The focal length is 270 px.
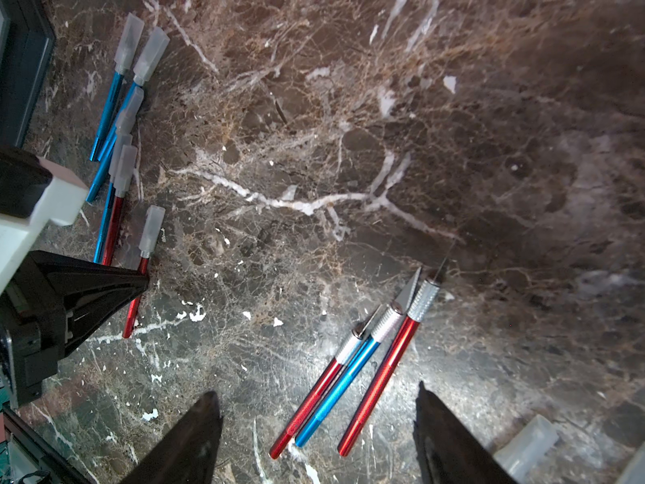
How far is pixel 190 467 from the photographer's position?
0.227ft

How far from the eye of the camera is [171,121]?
230 mm

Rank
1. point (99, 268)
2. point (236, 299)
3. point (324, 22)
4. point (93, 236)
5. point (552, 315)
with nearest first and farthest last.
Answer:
point (552, 315), point (324, 22), point (236, 299), point (99, 268), point (93, 236)

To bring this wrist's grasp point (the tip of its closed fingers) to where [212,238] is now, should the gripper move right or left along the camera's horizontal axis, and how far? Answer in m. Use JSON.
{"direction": "left", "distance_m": 0.086}

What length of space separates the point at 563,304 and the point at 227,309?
203mm

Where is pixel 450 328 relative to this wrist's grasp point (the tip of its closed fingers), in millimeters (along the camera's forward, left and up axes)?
(45, -67, 12)

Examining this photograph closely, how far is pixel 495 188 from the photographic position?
0.419 feet

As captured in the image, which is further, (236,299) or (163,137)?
(163,137)

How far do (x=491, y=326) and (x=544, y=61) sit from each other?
10.9 cm

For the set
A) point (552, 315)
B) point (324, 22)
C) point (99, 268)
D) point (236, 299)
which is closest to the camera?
point (552, 315)

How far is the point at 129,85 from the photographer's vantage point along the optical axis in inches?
10.01

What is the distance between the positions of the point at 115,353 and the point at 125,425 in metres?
0.078

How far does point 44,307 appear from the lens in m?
0.168

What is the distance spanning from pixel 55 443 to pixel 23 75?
0.489 meters

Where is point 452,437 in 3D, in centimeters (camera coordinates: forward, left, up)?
(7.1, -3.4, -4.8)

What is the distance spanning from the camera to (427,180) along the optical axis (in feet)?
0.461

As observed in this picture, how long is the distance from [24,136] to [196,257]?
1.261 ft

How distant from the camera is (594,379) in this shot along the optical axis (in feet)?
0.377

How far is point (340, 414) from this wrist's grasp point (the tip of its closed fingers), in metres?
0.093

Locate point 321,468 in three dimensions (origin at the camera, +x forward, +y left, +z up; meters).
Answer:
(0.180, 0.001, -0.143)

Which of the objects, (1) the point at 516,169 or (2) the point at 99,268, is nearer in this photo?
(1) the point at 516,169

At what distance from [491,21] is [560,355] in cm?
14.1

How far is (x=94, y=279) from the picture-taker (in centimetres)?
21.0

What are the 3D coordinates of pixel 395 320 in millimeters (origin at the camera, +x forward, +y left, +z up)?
(145, -39, -39)

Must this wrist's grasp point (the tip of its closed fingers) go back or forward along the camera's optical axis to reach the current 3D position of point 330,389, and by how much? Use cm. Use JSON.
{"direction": "forward", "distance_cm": 7.4}

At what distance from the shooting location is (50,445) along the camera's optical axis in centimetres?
41.1

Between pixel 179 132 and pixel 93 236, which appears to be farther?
pixel 93 236
